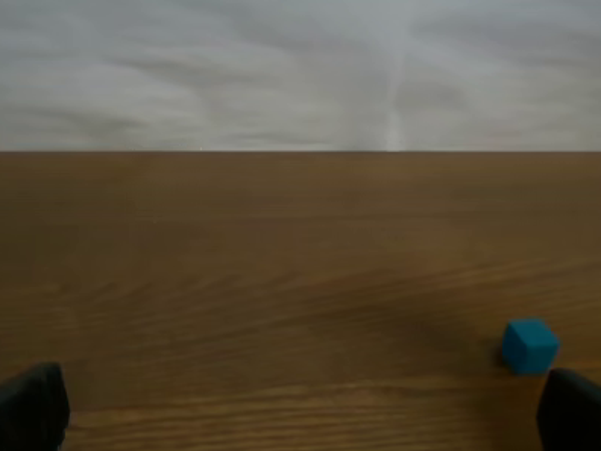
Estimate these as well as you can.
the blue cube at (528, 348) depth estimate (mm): 335
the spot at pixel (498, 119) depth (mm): 691
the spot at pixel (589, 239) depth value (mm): 522
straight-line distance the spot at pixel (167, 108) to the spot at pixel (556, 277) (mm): 468
